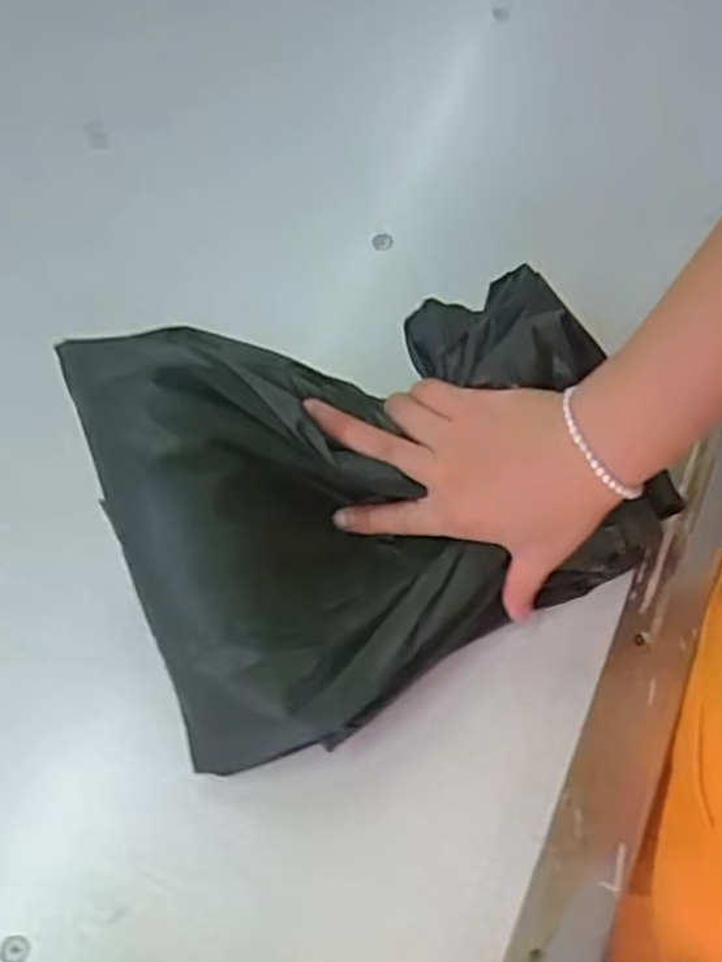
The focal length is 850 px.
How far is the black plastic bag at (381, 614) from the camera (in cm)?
44.5
